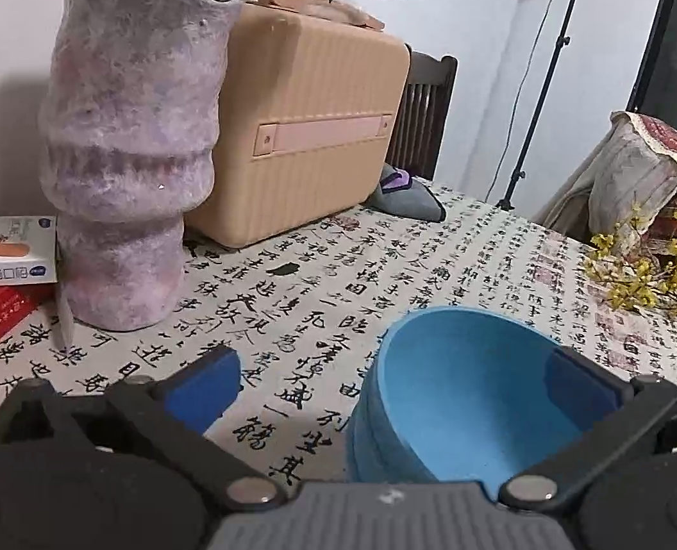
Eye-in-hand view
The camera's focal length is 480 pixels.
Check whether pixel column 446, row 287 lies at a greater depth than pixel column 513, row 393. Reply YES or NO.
YES
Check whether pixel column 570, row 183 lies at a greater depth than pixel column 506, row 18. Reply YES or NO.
NO
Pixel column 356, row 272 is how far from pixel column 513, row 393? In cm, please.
About 26.9 cm apart.
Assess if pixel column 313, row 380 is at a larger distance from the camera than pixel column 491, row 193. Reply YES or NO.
NO
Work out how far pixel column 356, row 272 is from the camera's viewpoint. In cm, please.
Its depth is about 51.7 cm.
